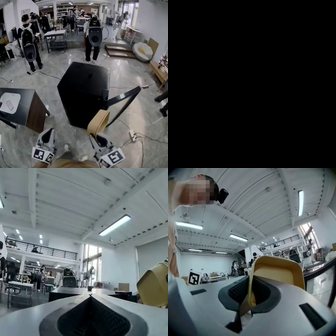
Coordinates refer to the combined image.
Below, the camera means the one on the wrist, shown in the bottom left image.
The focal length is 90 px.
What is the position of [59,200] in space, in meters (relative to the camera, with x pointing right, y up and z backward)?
(-0.642, 1.283, -2.016)

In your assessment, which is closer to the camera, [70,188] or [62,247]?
[70,188]

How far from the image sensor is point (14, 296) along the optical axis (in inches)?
90.80

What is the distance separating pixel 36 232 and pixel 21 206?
1.161m

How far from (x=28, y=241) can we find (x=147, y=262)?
20.230ft

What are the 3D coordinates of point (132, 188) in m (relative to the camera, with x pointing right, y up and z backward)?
(0.989, 1.334, -1.445)

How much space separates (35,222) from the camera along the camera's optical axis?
2.701m

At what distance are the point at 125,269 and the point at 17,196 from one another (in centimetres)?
467.6

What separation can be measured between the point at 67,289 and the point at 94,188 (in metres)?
1.948

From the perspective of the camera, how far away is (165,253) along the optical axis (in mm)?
2413

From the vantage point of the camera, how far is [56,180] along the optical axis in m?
1.488

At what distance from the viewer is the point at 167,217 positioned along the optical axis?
1.962 metres

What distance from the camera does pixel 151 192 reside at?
142.6 cm

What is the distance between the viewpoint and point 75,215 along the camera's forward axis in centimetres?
251.0

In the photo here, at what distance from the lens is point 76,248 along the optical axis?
522.3 centimetres

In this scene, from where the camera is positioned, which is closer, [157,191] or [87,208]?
[157,191]

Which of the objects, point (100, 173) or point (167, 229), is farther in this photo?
point (167, 229)
